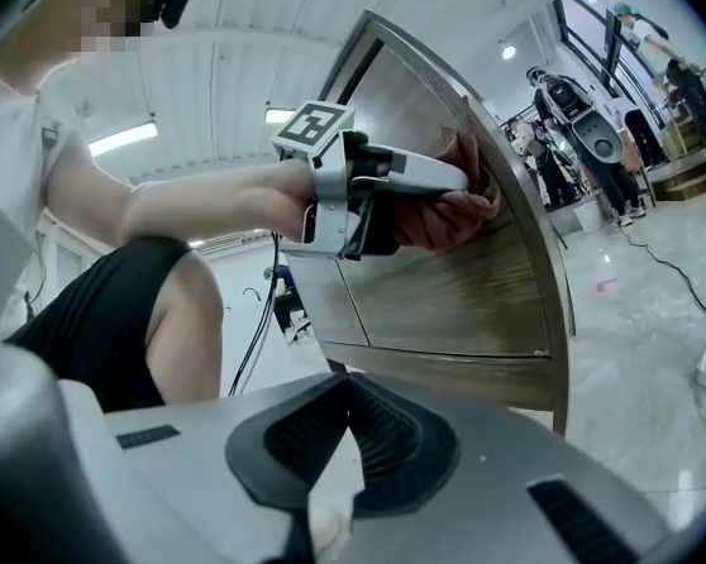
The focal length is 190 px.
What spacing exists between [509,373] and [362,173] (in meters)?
0.290

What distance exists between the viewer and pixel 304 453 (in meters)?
0.069

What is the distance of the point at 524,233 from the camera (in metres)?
0.147

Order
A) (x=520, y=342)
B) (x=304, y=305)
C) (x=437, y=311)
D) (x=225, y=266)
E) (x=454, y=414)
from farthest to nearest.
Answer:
(x=225, y=266) → (x=304, y=305) → (x=437, y=311) → (x=520, y=342) → (x=454, y=414)

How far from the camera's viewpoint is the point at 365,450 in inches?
3.42

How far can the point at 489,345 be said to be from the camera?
210mm

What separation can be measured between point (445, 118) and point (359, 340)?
48.6 centimetres

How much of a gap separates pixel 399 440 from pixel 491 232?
207mm

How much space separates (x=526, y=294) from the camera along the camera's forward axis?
0.160 metres

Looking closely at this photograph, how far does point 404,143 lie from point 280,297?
92.62 inches

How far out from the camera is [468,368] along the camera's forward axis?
0.798 ft

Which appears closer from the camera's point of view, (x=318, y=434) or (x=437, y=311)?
(x=318, y=434)

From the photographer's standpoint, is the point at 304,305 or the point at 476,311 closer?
the point at 476,311

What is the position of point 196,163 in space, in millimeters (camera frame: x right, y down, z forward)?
(-2337, -1770, 2112)

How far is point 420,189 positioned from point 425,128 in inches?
4.56

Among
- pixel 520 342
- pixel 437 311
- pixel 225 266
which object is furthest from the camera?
pixel 225 266

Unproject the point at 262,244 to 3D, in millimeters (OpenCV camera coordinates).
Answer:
(-2473, -1022, 4902)

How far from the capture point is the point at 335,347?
658 millimetres

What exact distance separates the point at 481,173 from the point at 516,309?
0.148 metres

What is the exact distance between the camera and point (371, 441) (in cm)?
8.3

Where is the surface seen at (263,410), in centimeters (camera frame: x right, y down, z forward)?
(-3.6, 5.1, 6.4)

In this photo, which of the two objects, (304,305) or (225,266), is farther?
(225,266)

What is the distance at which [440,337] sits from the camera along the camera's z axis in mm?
275
